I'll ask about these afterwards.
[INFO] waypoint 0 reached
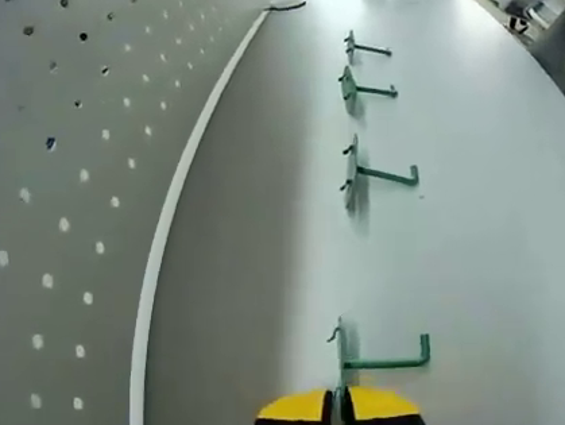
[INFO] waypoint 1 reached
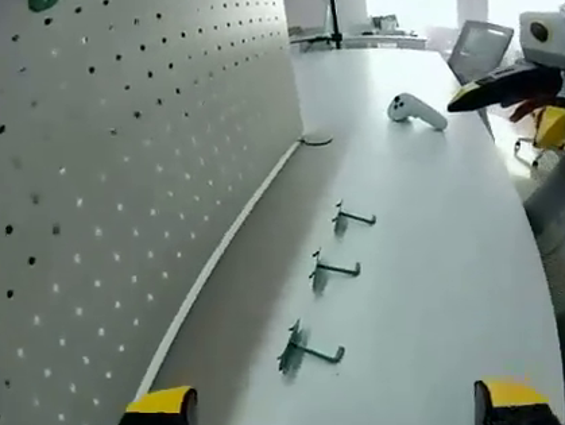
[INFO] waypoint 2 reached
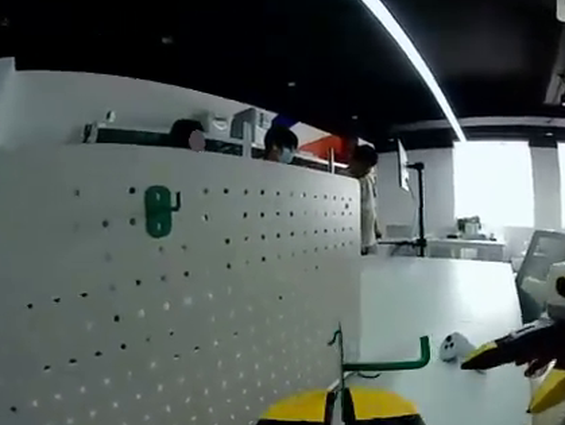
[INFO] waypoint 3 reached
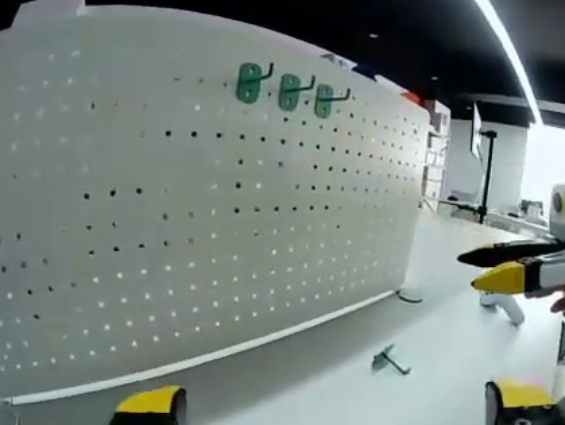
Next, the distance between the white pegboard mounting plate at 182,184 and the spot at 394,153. 33.2 centimeters
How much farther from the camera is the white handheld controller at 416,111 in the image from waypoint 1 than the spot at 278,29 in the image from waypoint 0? 16.3 centimeters
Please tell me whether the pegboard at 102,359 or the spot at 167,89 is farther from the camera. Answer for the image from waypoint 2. The spot at 167,89
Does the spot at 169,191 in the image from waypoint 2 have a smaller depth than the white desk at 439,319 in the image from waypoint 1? No
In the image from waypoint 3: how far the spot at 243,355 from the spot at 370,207 28.3 centimeters
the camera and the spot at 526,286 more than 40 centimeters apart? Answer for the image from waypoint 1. No
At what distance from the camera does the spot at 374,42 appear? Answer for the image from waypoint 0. 25.3 centimeters
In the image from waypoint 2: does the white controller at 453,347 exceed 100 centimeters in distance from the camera No
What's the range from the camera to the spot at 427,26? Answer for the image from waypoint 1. 382.7 centimeters
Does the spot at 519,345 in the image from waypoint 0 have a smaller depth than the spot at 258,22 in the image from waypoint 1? Yes
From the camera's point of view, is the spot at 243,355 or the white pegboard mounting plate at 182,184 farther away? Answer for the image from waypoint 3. The spot at 243,355
